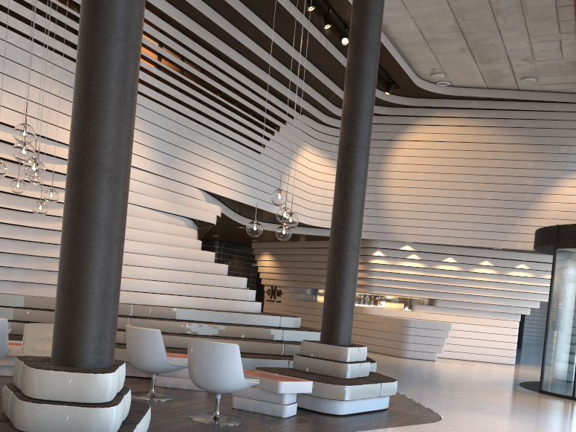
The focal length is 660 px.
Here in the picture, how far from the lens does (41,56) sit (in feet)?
26.2

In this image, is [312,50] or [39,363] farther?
[312,50]

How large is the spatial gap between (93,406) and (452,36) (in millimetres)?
10847

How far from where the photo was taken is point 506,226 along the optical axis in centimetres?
1512

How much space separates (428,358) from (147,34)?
951cm

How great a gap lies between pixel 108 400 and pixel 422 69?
12.1 meters

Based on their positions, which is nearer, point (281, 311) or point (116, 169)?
point (116, 169)

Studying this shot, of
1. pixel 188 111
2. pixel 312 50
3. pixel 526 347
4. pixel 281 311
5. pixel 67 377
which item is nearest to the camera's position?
pixel 67 377

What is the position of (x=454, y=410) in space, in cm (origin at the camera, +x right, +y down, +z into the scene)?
(207, 240, 804)

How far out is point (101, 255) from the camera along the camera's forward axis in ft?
12.4

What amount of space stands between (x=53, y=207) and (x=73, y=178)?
4.97 metres

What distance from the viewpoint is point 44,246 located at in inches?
334

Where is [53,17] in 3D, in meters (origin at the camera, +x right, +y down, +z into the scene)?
(-2.85, -2.40, 8.21)

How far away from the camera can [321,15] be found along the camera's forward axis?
37.9ft

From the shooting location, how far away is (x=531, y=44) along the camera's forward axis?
1273 centimetres

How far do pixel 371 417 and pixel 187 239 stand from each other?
14.7 ft

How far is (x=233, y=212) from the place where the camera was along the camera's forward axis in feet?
46.0

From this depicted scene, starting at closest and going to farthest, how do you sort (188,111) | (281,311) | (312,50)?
(188,111), (312,50), (281,311)

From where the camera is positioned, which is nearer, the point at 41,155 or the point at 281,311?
the point at 41,155

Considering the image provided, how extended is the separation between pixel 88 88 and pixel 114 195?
2.04ft

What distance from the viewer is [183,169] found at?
1074 centimetres

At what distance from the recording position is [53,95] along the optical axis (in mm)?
8154

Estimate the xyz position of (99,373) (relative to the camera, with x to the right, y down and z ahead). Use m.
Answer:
(-1.06, 0.88, 3.55)
